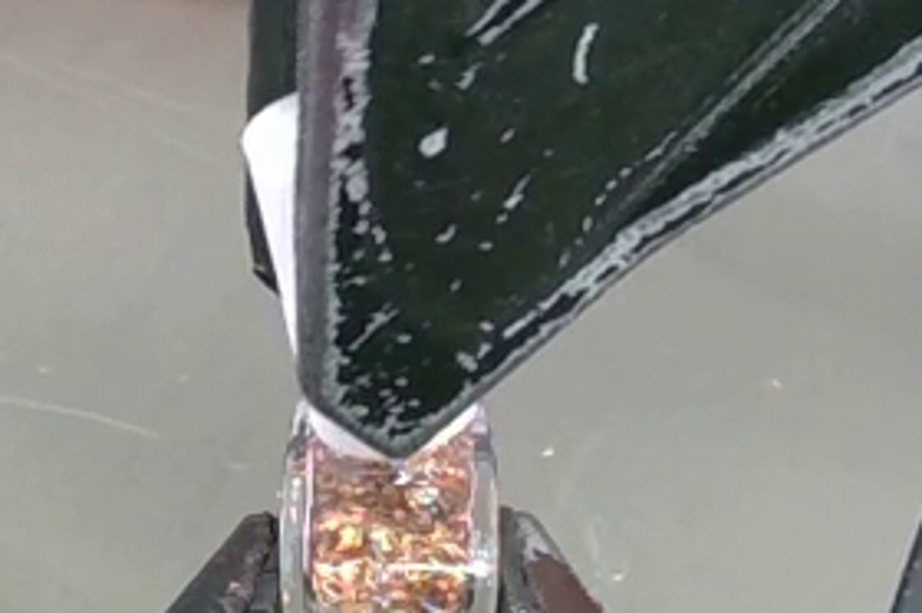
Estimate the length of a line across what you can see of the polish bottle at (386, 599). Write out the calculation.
True size ≈ 1.9 cm
Edges: (284, 599), (495, 599)
Size in pixels = 495 - 284 = 211 px
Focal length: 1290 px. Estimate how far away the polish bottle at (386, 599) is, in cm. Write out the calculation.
Distance from the camera = focal length · true size / size in pixels = 1290 · 1.9 / 211 = 11.6 cm
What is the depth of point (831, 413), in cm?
49.3
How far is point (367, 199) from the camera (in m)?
0.095
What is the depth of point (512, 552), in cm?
13.2
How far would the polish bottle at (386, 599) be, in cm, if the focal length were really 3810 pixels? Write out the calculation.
Distance from the camera = focal length · true size / size in pixels = 3810 · 1.9 / 211 = 34.3 cm
